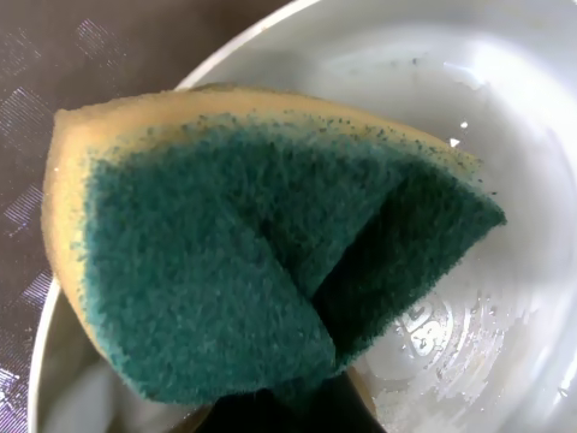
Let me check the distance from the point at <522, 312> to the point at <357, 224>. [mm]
96mm
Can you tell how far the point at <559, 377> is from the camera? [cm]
14.0cm
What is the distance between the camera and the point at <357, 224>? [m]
0.066m
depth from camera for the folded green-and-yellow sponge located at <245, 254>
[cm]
5.9cm
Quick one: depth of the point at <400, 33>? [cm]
8.6cm
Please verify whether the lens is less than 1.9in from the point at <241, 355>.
No
